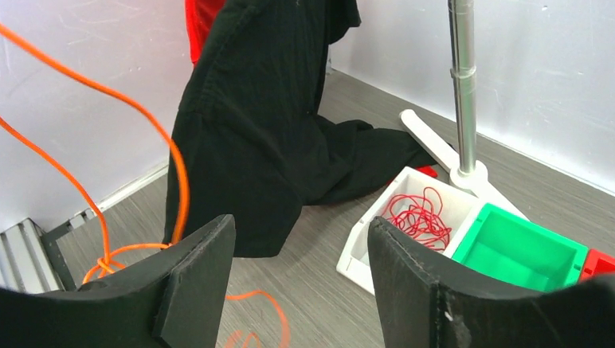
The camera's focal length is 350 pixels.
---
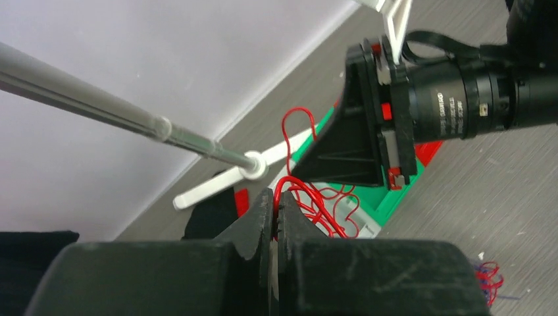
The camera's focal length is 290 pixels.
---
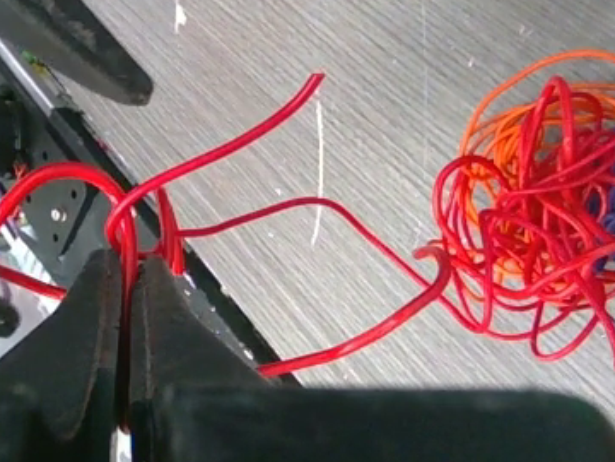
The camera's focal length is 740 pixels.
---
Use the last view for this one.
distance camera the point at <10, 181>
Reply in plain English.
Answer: The point at <10, 181> sits 0.509 m from the camera.
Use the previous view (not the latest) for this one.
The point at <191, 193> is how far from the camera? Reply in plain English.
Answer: From the lens, the point at <191, 193> is about 0.592 m away.
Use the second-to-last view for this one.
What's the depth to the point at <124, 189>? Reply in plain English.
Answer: The camera is separated from the point at <124, 189> by 0.609 m.
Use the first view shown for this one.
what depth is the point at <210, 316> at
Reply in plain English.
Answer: The estimated depth of the point at <210, 316> from the camera is 0.111 m.
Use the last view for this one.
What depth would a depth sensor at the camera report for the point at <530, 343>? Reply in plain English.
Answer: The range from the camera to the point at <530, 343> is 0.312 m.
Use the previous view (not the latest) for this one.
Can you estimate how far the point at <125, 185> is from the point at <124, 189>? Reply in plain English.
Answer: The estimated distance from the point at <125, 185> to the point at <124, 189> is 0.012 m.
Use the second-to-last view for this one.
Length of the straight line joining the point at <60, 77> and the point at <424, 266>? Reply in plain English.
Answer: Measured in 3D, the distance from the point at <60, 77> to the point at <424, 266> is 0.180 m.
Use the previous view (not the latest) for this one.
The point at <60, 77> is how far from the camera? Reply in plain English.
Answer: From the lens, the point at <60, 77> is about 0.145 m away.
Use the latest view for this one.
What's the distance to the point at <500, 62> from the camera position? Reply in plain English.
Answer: In camera coordinates, the point at <500, 62> has a depth of 0.300 m.
